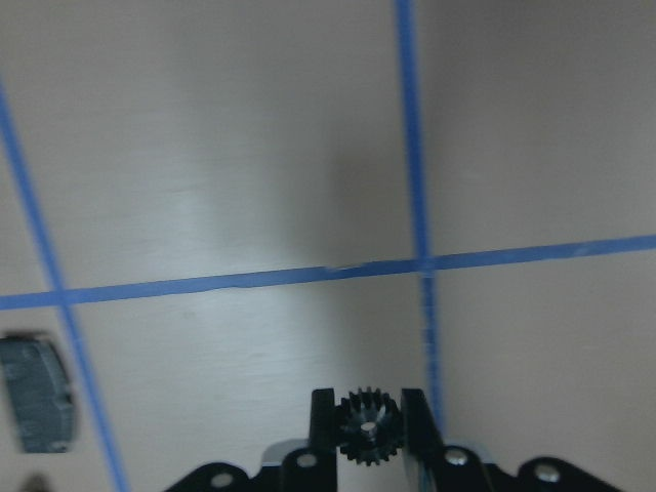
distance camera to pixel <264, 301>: 31.7cm
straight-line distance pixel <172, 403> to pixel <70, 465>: 9.7cm
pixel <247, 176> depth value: 29.2cm
